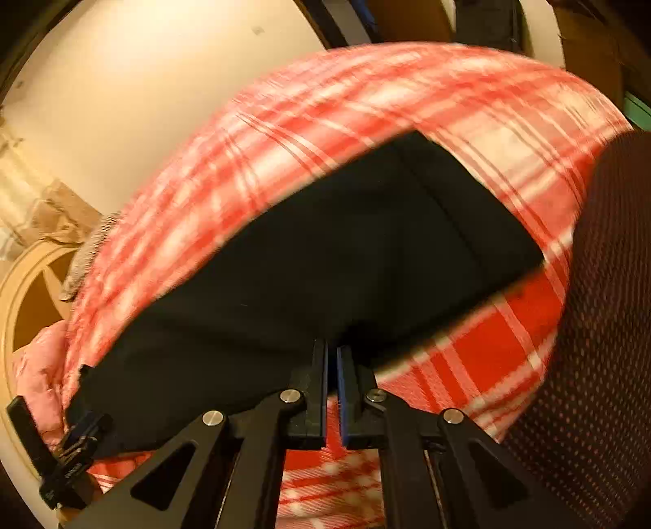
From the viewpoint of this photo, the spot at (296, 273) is 0.162 m away.
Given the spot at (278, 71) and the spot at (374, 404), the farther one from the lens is the spot at (278, 71).
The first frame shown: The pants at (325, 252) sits 0.159 m from the camera.
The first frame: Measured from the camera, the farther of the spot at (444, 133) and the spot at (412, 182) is the spot at (444, 133).
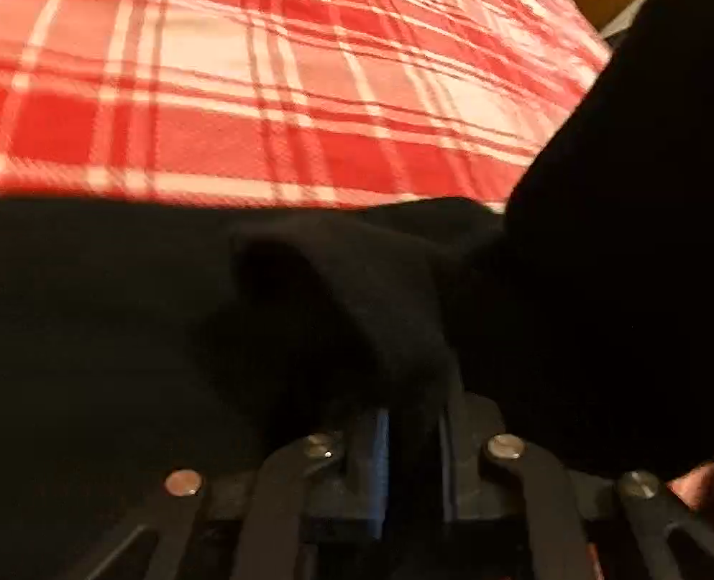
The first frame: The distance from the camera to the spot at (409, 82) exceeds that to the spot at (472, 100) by 0.069 m.
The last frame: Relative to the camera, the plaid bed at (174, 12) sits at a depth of 0.175 m.
